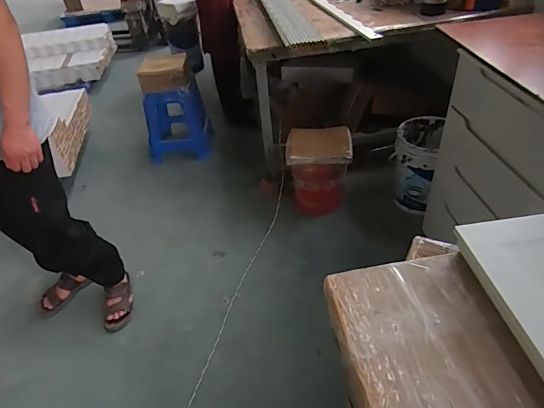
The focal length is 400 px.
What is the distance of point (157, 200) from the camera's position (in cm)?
214.5

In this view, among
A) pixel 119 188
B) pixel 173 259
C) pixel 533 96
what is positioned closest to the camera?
pixel 533 96

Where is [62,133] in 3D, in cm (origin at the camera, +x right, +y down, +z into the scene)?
(-113.3, -38.3, 215.3)

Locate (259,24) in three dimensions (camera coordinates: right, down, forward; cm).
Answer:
(-6.3, -87.7, 195.1)

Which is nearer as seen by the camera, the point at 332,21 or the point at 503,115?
the point at 503,115

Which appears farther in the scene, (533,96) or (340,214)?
(340,214)

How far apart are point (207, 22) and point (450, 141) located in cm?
154.3

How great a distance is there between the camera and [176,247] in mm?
1865

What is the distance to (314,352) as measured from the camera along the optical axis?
1.367 m

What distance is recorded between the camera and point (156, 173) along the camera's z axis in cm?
234.3

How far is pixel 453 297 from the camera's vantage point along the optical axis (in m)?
0.603

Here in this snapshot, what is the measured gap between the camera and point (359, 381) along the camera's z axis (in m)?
0.527

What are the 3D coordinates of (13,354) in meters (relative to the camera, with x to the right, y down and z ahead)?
(-0.977, 0.568, 1.501)

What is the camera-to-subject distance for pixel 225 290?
5.415 ft

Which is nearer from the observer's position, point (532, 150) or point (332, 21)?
point (532, 150)

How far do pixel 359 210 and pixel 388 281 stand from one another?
1.369m

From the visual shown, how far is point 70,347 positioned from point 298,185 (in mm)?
1168

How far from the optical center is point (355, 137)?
197.9cm

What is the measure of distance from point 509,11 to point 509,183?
0.890m

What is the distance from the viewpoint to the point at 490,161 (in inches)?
50.62

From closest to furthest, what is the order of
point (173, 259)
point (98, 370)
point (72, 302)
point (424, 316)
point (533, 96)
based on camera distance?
point (424, 316)
point (533, 96)
point (98, 370)
point (72, 302)
point (173, 259)

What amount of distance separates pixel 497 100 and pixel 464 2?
0.729 metres

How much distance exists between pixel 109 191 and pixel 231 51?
1.140 metres
